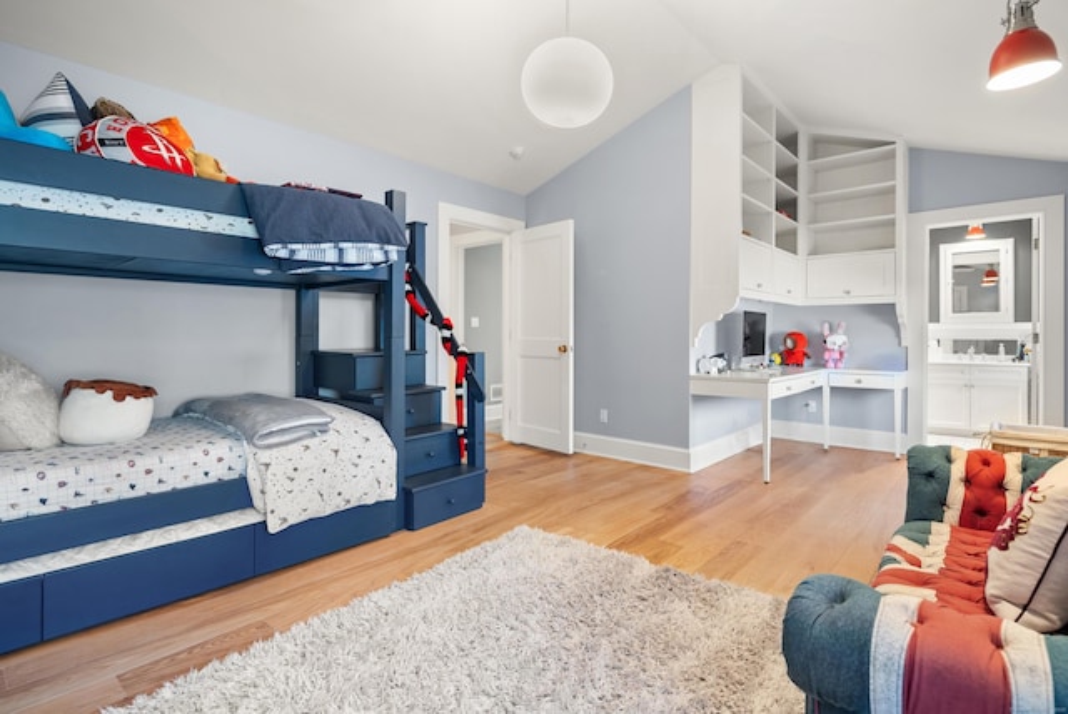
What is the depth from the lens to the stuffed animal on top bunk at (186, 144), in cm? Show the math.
Edge pixels: (161, 118), (225, 182)
True size across the view ≈ 39.0 cm
Apparent size = sqrt((225 - 161)^2 + (182 - 118)^2) = 91 px
Focal length ≈ 550 px
Distance = focal length * true size / apparent size = 550 * 39.0 / 91 = 235.7 cm
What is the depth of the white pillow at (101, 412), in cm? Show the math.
Edge pixels: (59, 412), (153, 412)
True size across the view ≈ 38.0 cm
Apparent size = 153 - 59 = 94 px
Distance = focal length * true size / apparent size = 550 * 38.0 / 94 = 222.3 cm
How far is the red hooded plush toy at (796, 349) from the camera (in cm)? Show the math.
Edge pixels: (795, 330), (795, 366)
True size across the view ≈ 33.7 cm
Apparent size = 366 - 330 = 36 px
Distance = focal length * true size / apparent size = 550 * 33.7 / 36 = 514.9 cm
